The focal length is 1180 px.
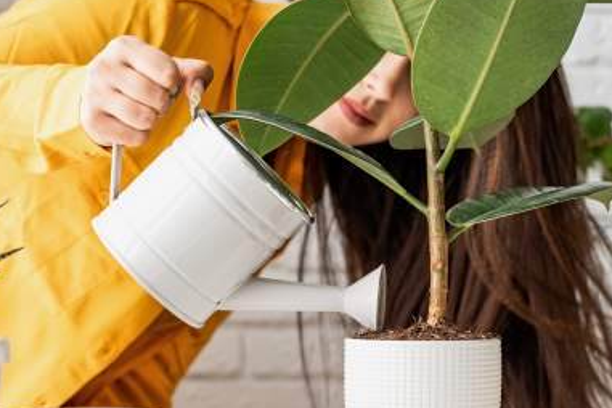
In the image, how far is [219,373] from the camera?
2.13 metres

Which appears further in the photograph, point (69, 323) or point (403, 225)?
point (403, 225)

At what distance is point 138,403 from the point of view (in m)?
1.64

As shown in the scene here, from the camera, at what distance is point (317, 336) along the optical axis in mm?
2147

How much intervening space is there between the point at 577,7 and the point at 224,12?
0.82 metres

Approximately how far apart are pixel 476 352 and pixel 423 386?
0.05 m

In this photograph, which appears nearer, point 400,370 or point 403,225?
point 400,370

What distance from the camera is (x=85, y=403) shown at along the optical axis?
60.6 inches

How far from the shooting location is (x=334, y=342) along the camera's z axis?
2105 millimetres

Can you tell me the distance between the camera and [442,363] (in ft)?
2.69

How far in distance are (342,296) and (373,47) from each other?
0.21m

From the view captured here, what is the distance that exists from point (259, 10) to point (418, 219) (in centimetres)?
37

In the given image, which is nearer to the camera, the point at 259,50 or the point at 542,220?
the point at 259,50

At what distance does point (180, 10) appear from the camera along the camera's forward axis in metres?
1.47

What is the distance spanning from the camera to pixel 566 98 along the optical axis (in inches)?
63.3

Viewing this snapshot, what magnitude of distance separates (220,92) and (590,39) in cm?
82

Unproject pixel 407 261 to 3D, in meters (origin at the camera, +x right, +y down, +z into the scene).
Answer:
(0.14, 0.08, 1.68)

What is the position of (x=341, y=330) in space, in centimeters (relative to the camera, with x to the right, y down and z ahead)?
(6, 22, 209)

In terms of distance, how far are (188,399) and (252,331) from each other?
6.5 inches

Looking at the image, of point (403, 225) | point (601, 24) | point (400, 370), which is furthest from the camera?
point (601, 24)

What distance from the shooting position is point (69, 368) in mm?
1446

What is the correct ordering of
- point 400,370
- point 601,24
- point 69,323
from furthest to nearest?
point 601,24 → point 69,323 → point 400,370

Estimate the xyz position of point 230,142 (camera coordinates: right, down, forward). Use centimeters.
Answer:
(-5, -4, 83)
